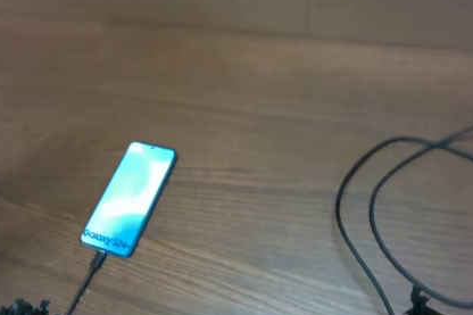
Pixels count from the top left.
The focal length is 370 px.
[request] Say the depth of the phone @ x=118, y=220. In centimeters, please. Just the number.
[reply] 47.0
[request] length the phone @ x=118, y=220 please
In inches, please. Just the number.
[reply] 6.2
